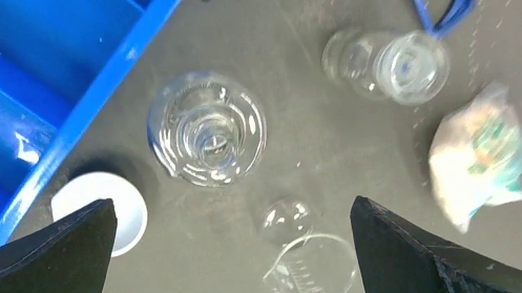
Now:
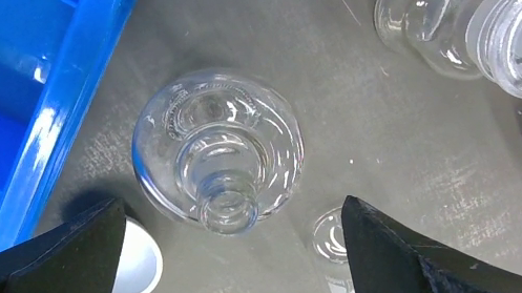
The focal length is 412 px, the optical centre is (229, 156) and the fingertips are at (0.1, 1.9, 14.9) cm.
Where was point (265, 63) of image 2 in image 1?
[245, 78]
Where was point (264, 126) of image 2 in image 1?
[242, 111]
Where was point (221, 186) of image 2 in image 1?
[212, 140]
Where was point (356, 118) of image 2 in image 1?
[304, 131]
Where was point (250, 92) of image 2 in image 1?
[235, 89]
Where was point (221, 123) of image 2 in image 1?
[214, 104]
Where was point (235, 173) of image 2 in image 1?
[222, 136]
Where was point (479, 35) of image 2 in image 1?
[378, 67]
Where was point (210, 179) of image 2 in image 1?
[204, 140]
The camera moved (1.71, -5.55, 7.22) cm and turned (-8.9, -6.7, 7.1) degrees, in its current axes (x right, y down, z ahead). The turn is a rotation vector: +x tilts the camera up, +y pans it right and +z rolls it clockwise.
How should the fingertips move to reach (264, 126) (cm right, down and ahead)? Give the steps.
Same point in image 1: (242, 111)
Lens distortion: small
With the camera's turn undone = (242, 111) rotated by (8.9, 6.7, -7.1) degrees = (282, 39)
Disparity in y = 39 - 126 = -87 px
Pixels from centre = 39 - 156 = -117 px
Depth = (focal length * move down - pixels from centre * move ahead) / disparity = (412 * (-5.55) - (-117) * 7.22) / (-87) = (-2286.6 - (-844.74)) / (-87) = -1441.86 / (-87) = 16.6 cm
Right of the camera = (x - centre x) * depth / focal length = (264 - 229) * 16.6 / 412 = 1.4 cm
Down from the camera = (y - centre y) * depth / focal length = (126 - 156) * 16.6 / 412 = -1.2 cm
Offset = (right, down, depth) - fingertips = (1.4, -1.2, 16.6) - (0.1, 1.9, 14.9) = (1.3, -3.1, 1.7) cm
Would closing now pinch that exact spot? no
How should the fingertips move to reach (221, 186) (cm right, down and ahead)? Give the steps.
Same point in image 1: (212, 140)
Lens distortion: small
With the camera's turn undone = (212, 140) rotated by (8.9, 6.7, -7.1) degrees = (254, 74)
Disparity in y = 74 - 186 = -112 px
Pixels from centre = 74 - 156 = -82 px
Depth = (focal length * move down - pixels from centre * move ahead) / disparity = (412 * (-5.55) - (-82) * 7.22) / (-112) = (-2286.6 - (-592.04)) / (-112) = -1694.56 / (-112) = 15.1 cm
Right of the camera = (x - centre x) * depth / focal length = (221 - 229) * 15.1 / 412 = -0.3 cm
Down from the camera = (y - centre y) * depth / focal length = (186 - 156) * 15.1 / 412 = 1.1 cm
Offset = (right, down, depth) - fingertips = (-0.3, 1.1, 15.1) - (0.1, 1.9, 14.9) = (-0.4, -0.8, 0.2) cm
Would closing now pinch that exact spot? maybe
